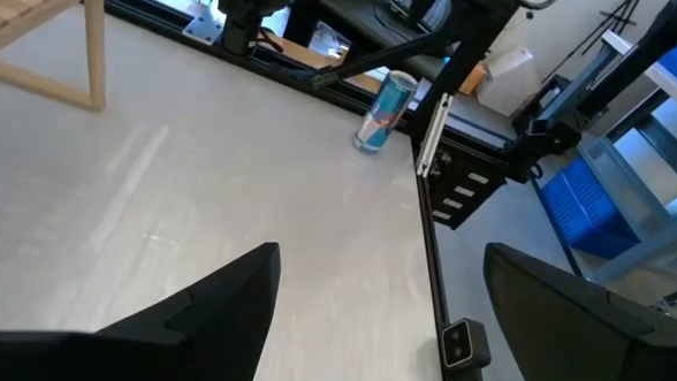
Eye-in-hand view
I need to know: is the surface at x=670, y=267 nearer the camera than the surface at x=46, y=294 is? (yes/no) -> no
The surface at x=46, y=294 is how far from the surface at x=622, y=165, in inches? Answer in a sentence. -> The straight-line distance between the surface at x=622, y=165 and the surface at x=46, y=294 is 112.7 in.
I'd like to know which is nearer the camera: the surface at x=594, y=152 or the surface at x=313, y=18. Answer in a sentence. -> Between the surface at x=313, y=18 and the surface at x=594, y=152, the nearer to the camera turns out to be the surface at x=313, y=18.
